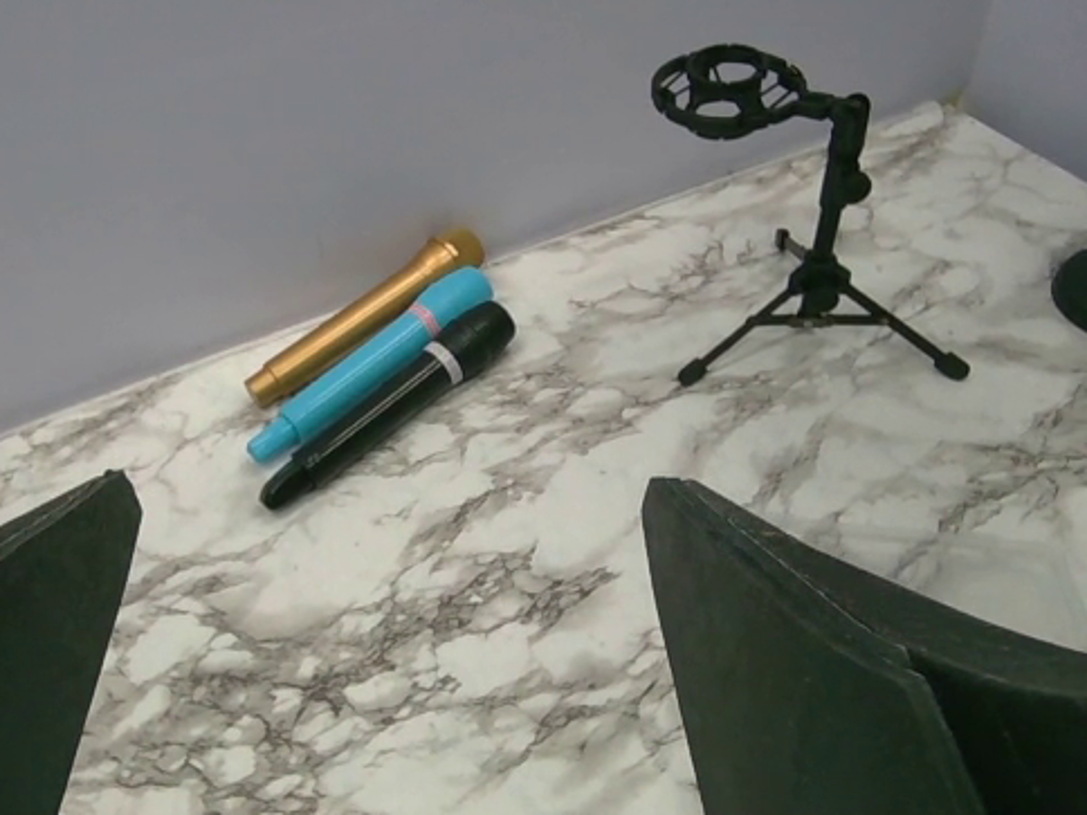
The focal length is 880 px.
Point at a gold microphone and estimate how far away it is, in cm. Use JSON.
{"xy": [450, 252], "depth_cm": 73.3}
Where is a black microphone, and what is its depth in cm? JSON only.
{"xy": [483, 331], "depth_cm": 67.4}
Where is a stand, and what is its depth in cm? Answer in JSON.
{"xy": [724, 90], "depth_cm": 58.5}
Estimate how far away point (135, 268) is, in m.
0.676
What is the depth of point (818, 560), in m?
0.105
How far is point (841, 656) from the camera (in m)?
0.080
